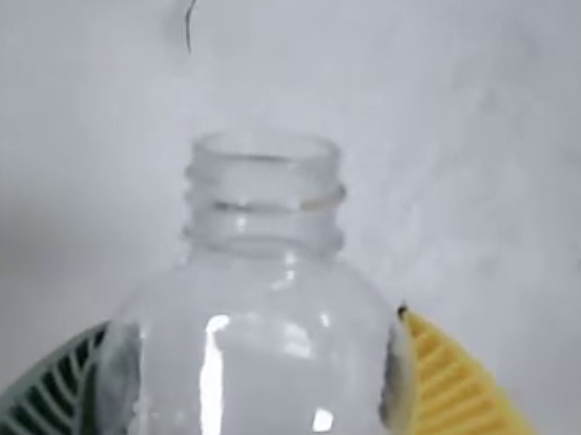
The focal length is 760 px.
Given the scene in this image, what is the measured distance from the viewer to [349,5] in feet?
0.569

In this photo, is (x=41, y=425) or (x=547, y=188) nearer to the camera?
(x=41, y=425)

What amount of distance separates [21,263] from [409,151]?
0.100m

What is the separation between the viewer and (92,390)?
0.108m

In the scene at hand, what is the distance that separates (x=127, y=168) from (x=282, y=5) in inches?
2.06

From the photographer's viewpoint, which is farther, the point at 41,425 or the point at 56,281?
the point at 56,281

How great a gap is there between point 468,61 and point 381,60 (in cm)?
2.0

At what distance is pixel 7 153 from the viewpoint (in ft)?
0.582

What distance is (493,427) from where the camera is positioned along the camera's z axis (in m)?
0.104

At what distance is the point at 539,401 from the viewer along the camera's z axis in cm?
21.5

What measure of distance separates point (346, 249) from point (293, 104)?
1.59 inches

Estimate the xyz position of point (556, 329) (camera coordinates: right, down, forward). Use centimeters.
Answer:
(7.0, 3.0, 20.8)

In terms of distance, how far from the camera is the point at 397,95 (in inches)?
7.21

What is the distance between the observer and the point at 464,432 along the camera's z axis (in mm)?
104

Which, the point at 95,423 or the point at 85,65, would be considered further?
the point at 85,65

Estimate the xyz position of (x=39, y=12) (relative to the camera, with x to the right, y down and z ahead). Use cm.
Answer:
(-5.6, -4.6, 16.9)

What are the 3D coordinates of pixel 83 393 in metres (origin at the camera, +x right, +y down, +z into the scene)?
(-0.029, 0.025, 0.106)

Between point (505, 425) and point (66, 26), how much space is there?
0.125 m

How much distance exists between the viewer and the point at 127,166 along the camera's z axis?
18.2 centimetres

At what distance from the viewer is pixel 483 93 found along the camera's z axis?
185mm
